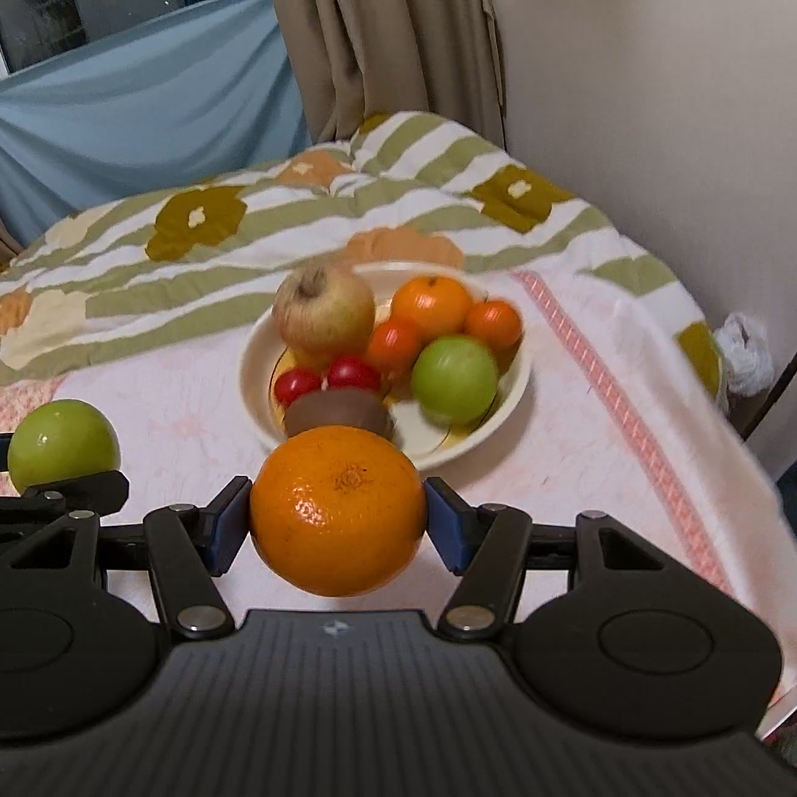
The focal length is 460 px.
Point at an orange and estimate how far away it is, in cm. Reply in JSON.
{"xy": [335, 502], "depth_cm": 11.7}
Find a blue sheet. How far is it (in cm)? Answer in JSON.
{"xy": [192, 95], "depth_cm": 121.4}
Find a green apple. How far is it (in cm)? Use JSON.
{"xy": [63, 441], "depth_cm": 16.5}
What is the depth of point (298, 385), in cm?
29.6
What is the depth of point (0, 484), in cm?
32.0
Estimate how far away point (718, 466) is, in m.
0.196
